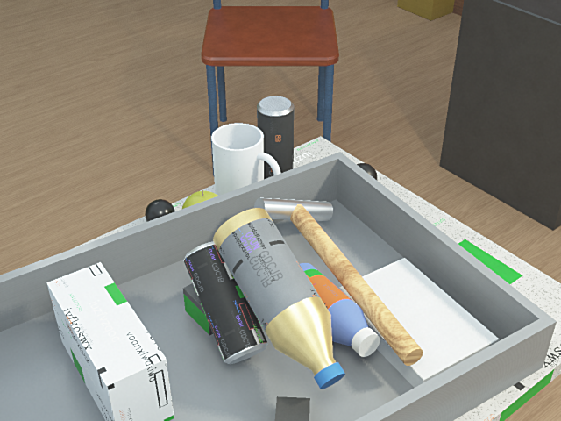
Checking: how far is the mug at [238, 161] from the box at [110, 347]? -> The real-world distance between the mug at [238, 161] and the box at [110, 347] is approximately 0.374 m.
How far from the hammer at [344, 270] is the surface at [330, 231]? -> Going straight from the surface at [330, 231] to the hammer at [344, 270] covers 0.159 m.
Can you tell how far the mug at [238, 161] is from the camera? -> The camera sees the mug at [238, 161] at a depth of 1.068 m.
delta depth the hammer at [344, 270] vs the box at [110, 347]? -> The camera's distance to the hammer at [344, 270] is greater than its distance to the box at [110, 347] by 0.145 m.
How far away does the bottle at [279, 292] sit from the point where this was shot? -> The bottle at [279, 292] appears at a camera distance of 0.800 m.
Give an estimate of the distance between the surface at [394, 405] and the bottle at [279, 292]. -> A straight line from the surface at [394, 405] to the bottle at [279, 292] would be 0.162 m long.
